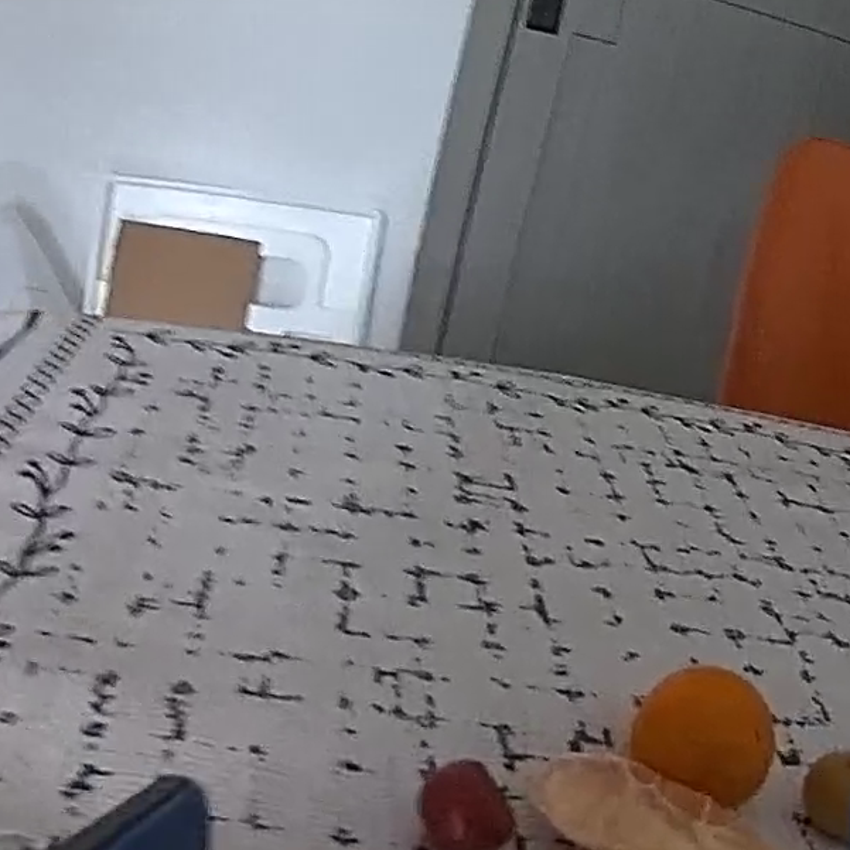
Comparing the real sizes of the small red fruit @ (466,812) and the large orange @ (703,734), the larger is the large orange.
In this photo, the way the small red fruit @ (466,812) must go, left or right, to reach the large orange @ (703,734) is right.
